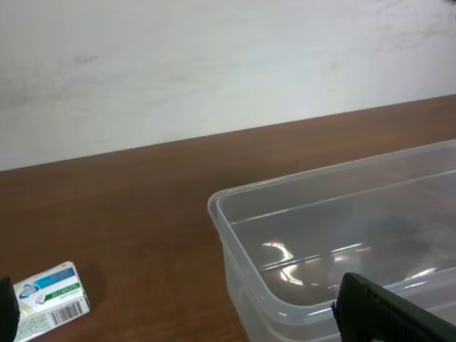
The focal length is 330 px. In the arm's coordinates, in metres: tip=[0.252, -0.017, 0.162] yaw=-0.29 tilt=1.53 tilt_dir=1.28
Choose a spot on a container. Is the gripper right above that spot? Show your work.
Container: pixel (373, 216)
Where the gripper would land: below the picture
Error right in the picture: about 0.181 m
Error up in the picture: about 0.202 m
Picture right, in the arm's axes = (cos(yaw), sin(yaw)) = (cos(-0.29), sin(-0.29)) = (0.958, -0.286)
Picture up, in the arm's axes = (-sin(yaw), cos(yaw)) = (0.286, 0.958)
Move = error right * picture right + error up * picture up = 0.181 * (0.958, -0.286) + 0.202 * (0.286, 0.958) = (0.231, 0.142) m
Target = tip + move = (0.252, -0.017) + (0.231, 0.142) = (0.483, 0.125) m
Length of the move = sqrt(0.231^2 + 0.142^2) = 0.271 m
Lined up (within 0.02 m)? 0.271 >= 0.02, so no
